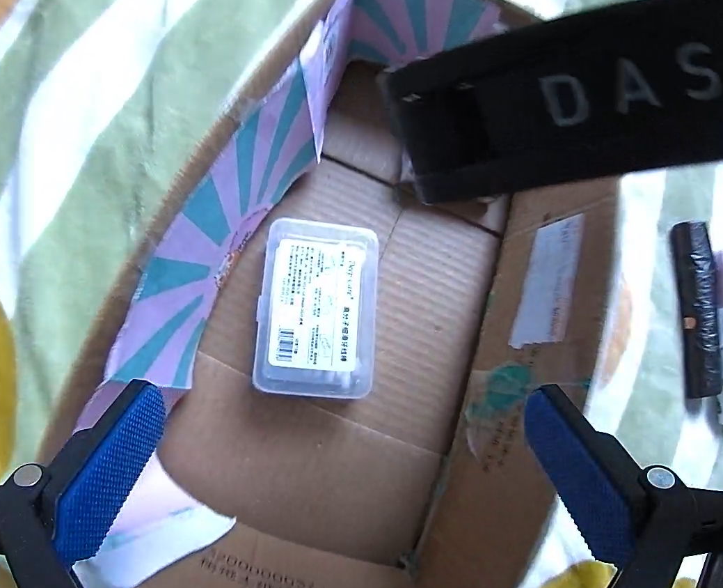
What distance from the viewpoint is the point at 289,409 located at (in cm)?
22.1

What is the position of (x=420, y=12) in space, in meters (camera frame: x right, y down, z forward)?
(0.037, -0.167, 0.215)

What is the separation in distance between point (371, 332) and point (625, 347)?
19.7 cm

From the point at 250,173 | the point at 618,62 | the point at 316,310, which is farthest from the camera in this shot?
the point at 316,310

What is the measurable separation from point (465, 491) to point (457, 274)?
0.418ft

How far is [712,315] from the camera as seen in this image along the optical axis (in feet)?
0.882

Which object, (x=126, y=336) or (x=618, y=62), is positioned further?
(x=126, y=336)

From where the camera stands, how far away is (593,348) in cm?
15.2

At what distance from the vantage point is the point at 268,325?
20.0 cm

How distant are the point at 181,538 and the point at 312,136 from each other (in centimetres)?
20.5

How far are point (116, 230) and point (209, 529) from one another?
0.580 feet

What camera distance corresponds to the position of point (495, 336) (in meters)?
0.219

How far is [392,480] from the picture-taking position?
221 millimetres

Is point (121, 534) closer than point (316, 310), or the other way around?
point (121, 534)

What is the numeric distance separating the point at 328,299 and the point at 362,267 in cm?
2.5

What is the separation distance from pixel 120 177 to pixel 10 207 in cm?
9.1

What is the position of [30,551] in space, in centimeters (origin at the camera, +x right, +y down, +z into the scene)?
(-5.3, 4.4, 4.5)

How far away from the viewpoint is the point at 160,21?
0.810 ft

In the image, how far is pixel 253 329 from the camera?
8.91 inches

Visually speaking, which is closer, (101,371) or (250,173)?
(101,371)

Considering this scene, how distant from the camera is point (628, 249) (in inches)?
11.32

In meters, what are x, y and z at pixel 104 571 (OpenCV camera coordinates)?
(-0.085, 0.096, 0.103)

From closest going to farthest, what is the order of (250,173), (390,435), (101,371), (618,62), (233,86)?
(618,62) → (101,371) → (250,173) → (390,435) → (233,86)
